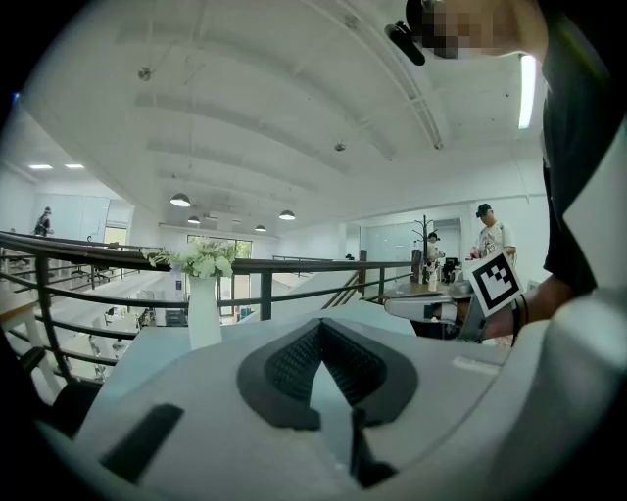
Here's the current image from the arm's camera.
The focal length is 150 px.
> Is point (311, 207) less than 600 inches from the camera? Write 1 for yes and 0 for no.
1
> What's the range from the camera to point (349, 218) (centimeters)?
432.4 centimeters
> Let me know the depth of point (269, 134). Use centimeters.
274.4 centimeters
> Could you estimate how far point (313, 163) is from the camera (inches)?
157.0 inches
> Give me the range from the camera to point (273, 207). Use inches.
244.4 inches
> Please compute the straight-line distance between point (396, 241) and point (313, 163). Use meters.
3.749 meters
